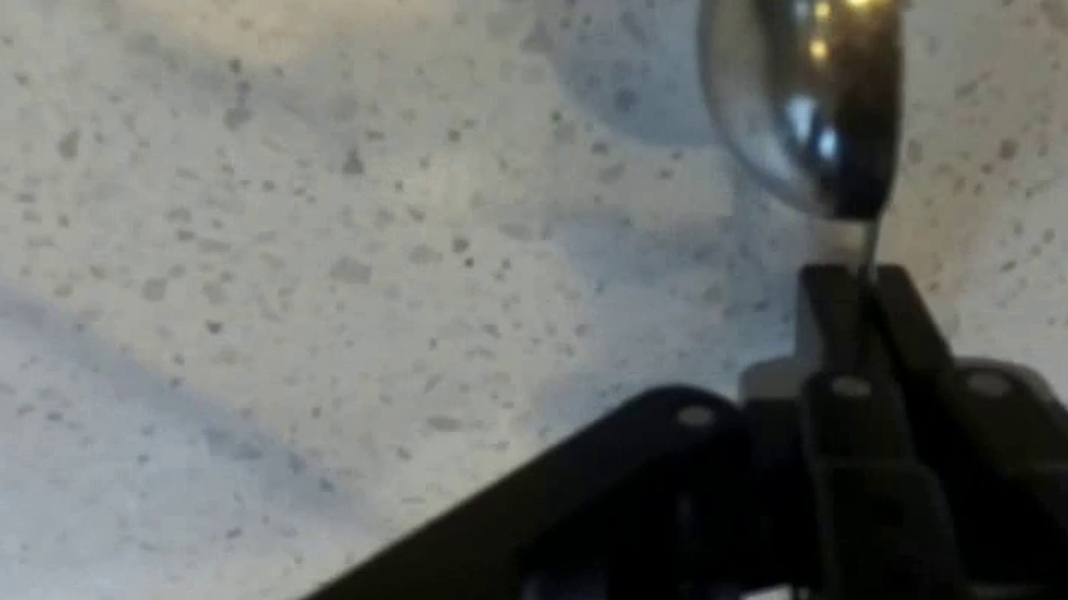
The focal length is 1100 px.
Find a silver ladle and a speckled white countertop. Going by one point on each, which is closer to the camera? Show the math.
Silver ladle: at (807, 51), depth ≈ 13.0 cm
Speckled white countertop: at (131, 276), depth ≈ 15.1 cm
Compare the depths: 13.0 < 15.1
Answer: silver ladle
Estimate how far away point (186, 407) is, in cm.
16.0
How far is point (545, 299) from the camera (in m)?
0.163
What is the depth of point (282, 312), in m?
0.157
